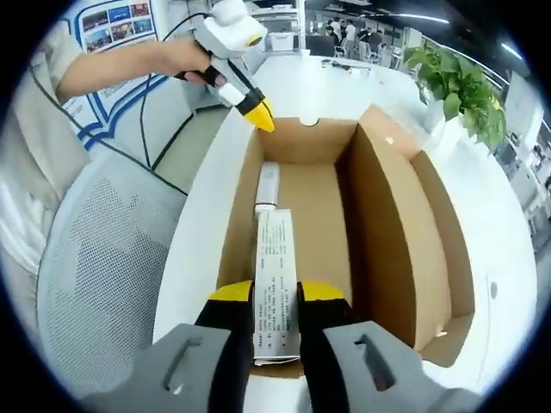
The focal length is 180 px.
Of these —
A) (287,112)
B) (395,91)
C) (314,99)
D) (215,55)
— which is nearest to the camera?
(215,55)

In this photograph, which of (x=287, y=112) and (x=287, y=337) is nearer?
(x=287, y=337)

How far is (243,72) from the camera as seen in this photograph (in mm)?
211

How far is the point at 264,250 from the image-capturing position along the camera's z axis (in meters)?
0.13

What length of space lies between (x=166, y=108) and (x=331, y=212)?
2.10m

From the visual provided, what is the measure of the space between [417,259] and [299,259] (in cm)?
13.5

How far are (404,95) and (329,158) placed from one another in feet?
2.34

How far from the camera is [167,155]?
5.478 feet

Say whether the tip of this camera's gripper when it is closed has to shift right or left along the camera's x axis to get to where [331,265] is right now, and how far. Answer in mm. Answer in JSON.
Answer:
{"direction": "right", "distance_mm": 55}

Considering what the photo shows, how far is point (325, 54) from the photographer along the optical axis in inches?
72.69

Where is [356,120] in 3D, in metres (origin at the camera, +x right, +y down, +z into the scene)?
(0.119, -0.122, 0.231)

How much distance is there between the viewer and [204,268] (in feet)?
0.70

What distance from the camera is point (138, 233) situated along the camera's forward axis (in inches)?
7.92

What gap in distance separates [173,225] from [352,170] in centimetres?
29.8

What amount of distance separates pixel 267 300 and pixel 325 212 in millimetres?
170

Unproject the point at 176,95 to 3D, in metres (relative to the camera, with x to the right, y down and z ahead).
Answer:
(-1.173, -1.265, 1.629)

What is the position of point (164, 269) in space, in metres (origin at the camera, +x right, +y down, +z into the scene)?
(-0.158, 0.095, 0.210)

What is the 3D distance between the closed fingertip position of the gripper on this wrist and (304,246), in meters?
0.10

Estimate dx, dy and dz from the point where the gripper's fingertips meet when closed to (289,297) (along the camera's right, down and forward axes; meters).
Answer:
(-0.003, 0.003, -0.026)

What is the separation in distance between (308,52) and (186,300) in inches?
55.33

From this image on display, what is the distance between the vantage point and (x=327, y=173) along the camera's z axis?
0.29 meters

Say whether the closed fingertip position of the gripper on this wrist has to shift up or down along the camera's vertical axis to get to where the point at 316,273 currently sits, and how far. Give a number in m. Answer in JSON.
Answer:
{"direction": "down", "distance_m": 0.028}

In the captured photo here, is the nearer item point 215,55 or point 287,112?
point 215,55

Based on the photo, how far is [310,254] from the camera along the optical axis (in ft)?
0.70

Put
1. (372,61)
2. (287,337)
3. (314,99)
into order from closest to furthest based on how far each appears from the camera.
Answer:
1. (287,337)
2. (314,99)
3. (372,61)

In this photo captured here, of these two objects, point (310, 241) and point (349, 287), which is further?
point (310, 241)

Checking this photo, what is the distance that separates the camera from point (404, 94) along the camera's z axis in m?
0.58
